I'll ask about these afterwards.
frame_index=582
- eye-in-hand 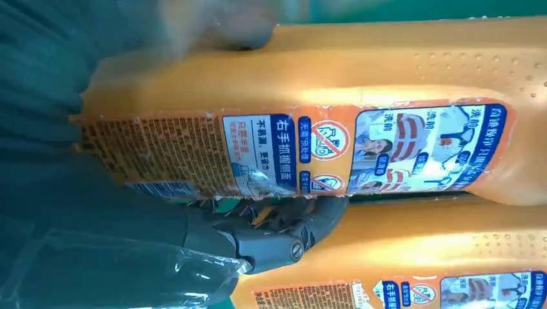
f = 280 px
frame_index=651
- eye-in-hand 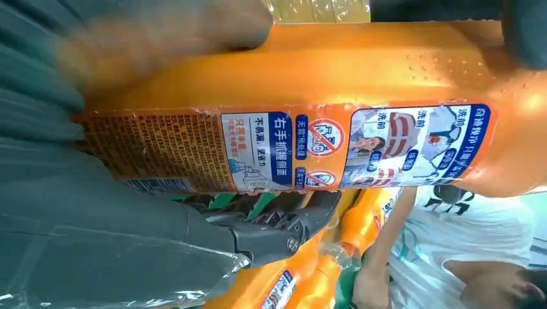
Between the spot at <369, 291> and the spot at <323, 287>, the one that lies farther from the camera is the spot at <369, 291>.
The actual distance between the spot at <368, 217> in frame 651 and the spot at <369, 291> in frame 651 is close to 35.0 cm.
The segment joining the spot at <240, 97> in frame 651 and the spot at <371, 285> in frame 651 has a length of 77.3 cm.
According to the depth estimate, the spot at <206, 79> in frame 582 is 8.5 cm from the camera.
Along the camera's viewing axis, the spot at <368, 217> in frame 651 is 48.2 cm out.
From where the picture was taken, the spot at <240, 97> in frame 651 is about 9.2 cm away.
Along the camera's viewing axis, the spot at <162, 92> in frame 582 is 8.5 cm out.
